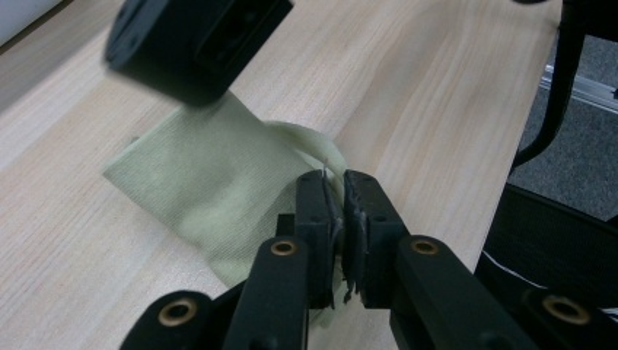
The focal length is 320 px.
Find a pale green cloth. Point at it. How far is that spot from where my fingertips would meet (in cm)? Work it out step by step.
Where the fingertips would meet: at (336, 196), depth ~ 11.4 cm
Pale green cloth: at (203, 175), depth ~ 9.4 cm
Ahead = object depth - fingertip depth = 9.4 - 11.4 = -2.0 cm
Right of the fingertips ~ -4.1 cm
Down from the fingertips ~ -0.7 cm
Total distance = sqrt(ahead**2 + right**2 + down**2) = sqrt((-2.0)**2 + (-4.1)**2 + (-0.7)**2) = 4.6 cm
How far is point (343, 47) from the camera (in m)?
0.17
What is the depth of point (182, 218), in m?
0.09
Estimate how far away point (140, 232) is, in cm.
12.7
